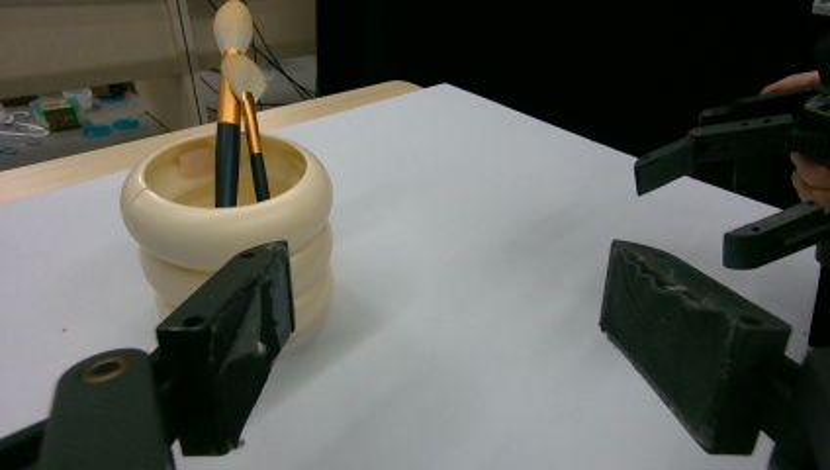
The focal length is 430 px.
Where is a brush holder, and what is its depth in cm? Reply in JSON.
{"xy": [190, 234], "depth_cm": 18.7}
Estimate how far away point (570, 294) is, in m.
0.318
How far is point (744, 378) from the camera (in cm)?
6.4
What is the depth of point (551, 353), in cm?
27.2
